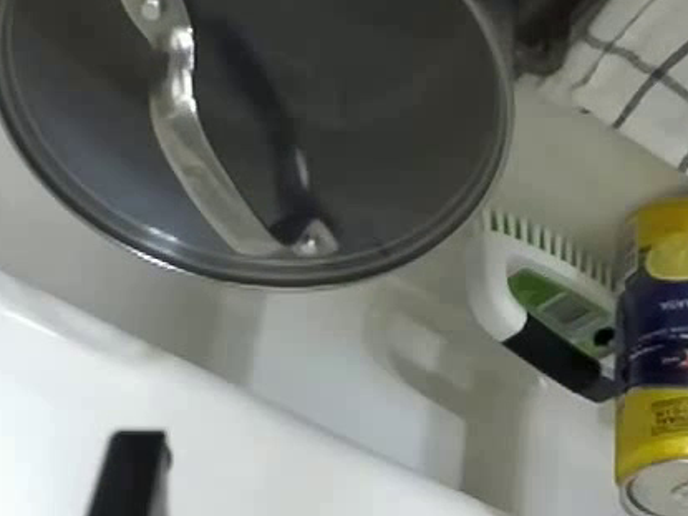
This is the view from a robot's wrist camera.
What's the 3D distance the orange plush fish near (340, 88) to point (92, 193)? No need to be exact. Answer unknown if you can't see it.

unknown

